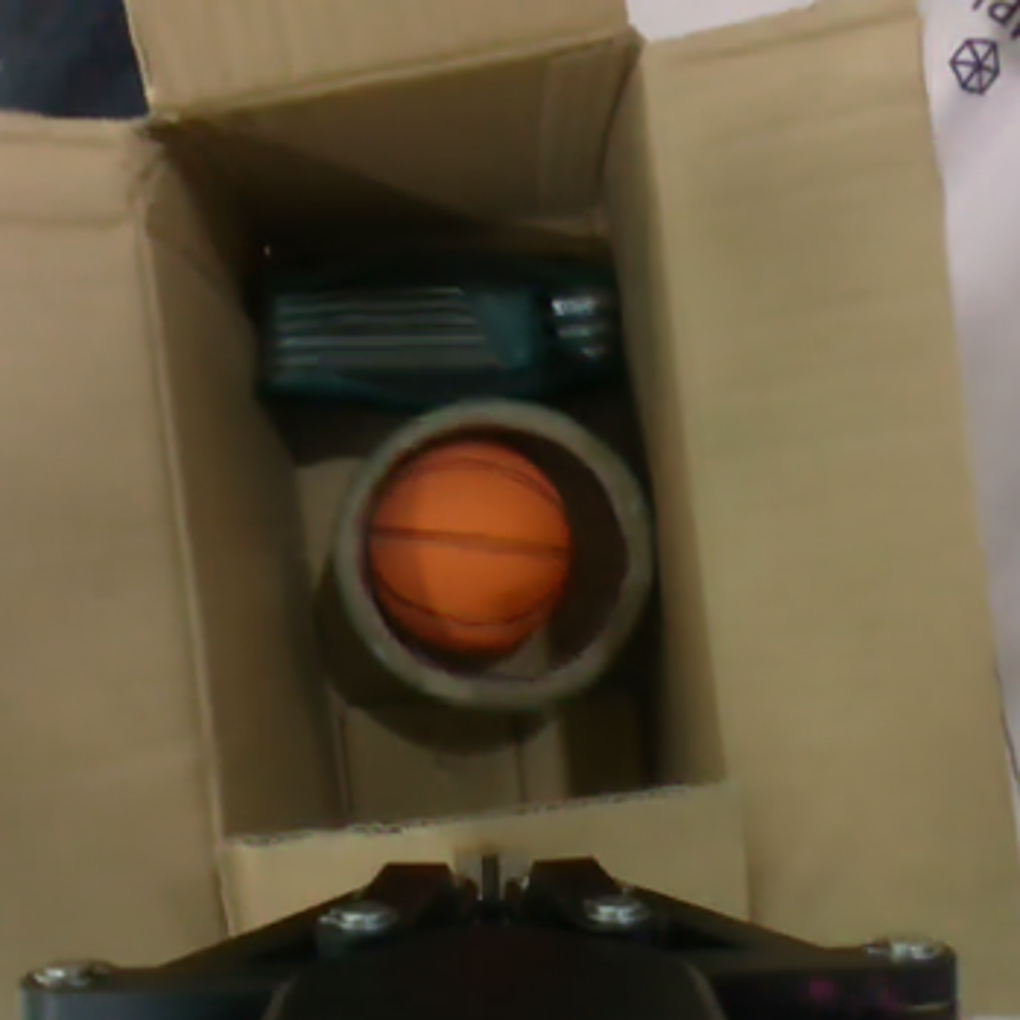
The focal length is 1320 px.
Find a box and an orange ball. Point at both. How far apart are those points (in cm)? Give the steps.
Box: at (150, 770), depth ≈ 27.0 cm
Orange ball: at (469, 527), depth ≈ 36.0 cm
Difference in the image plane ≈ 7.9 cm
Depth difference = 36.0 − 27.0 = 9.0 cm
Total distance = √(difference in the image plane² + depth difference²) = √(7.9² + 9.0²) = 12.0 cm
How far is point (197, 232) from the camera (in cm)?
31.9
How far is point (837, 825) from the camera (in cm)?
26.5
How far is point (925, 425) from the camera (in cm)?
26.0
